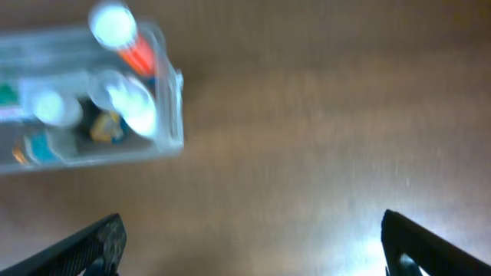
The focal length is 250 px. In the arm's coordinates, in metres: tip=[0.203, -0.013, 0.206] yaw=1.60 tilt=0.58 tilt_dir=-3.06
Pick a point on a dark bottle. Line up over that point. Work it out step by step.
Dark bottle: at (50, 109)
Going straight down, the gripper lands at: (250, 191)
Error right in the image ≈ -0.174 m
Error up in the image ≈ 0.077 m
Image right, in the arm's axes = (cos(yaw), sin(yaw)) = (cos(1.60), sin(1.60)) = (-0.029, 1.000)
Image up, in the arm's axes = (-sin(yaw), cos(yaw)) = (-1.000, -0.029)
Move = error right × image right + error up × image up = -0.174 × (-0.029, 1.000) + 0.077 × (-1.000, -0.029) = (-0.072, -0.176) m
Goal = tip + move = (0.203, -0.013) + (-0.072, -0.176) = (0.131, -0.189) m
Distance to move = √((-0.072)² + (-0.176)²) = 0.190 m
Already lined up (within 0.02 m)? 0.190 ≥ 0.02, so no
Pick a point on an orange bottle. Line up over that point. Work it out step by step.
Orange bottle: at (137, 53)
Going straight down, the gripper lands at: (250, 191)
Error right in the image ≈ -0.099 m
Error up in the image ≈ 0.128 m
Image right, in the arm's axes = (cos(yaw), sin(yaw)) = (cos(1.60), sin(1.60)) = (-0.029, 1.000)
Image up, in the arm's axes = (-sin(yaw), cos(yaw)) = (-1.000, -0.029)
Move = error right × image right + error up × image up = -0.099 × (-0.029, 1.000) + 0.128 × (-1.000, -0.029) = (-0.125, -0.103) m
Goal = tip + move = (0.203, -0.013) + (-0.125, -0.103) = (0.078, -0.116) m
Distance to move = √((-0.125)² + (-0.103)²) = 0.162 m
Already lined up (within 0.02 m)? 0.162 ≥ 0.02, so no
